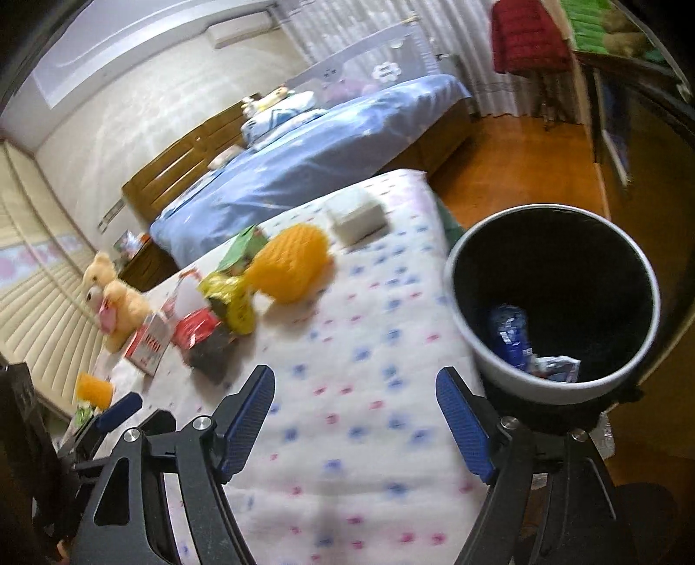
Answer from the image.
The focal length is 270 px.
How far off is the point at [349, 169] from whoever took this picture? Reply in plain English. Depth: 788 mm.
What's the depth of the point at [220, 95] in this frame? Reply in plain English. Around 1948 mm.
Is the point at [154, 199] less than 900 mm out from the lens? no
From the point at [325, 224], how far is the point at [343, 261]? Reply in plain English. 98 mm
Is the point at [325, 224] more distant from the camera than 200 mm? yes
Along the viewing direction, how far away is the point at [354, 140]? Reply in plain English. The camera is 775 mm from the point at [354, 140].
